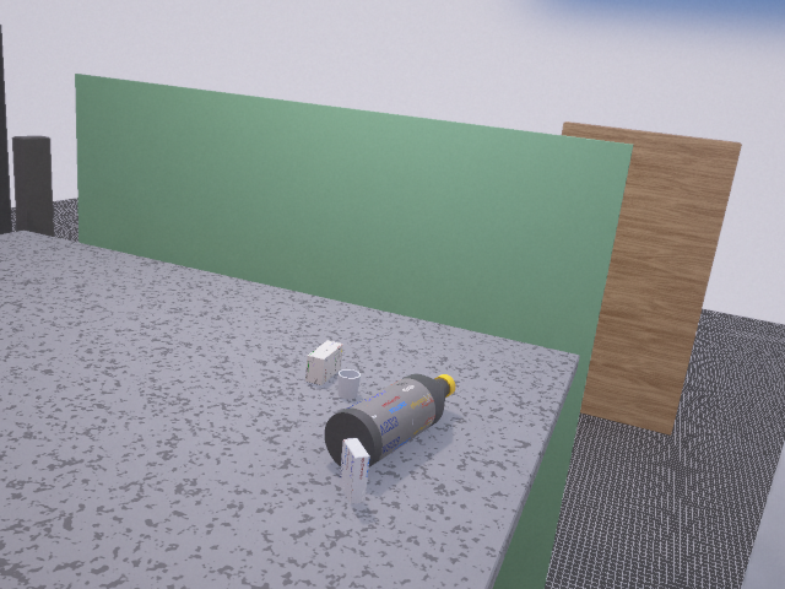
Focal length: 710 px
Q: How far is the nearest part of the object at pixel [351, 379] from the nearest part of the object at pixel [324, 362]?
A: 3 cm
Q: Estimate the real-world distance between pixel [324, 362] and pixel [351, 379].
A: 6 cm
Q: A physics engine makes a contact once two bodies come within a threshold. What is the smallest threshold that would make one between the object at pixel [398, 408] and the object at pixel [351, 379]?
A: 7 cm
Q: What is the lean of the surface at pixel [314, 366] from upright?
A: 0 degrees
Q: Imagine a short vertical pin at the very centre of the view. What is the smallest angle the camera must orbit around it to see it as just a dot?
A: 73 degrees
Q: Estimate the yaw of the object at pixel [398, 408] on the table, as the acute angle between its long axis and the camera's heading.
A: 32 degrees
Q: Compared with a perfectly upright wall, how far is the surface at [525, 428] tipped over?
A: 90 degrees
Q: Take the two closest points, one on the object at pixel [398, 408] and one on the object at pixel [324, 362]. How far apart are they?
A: 13 cm
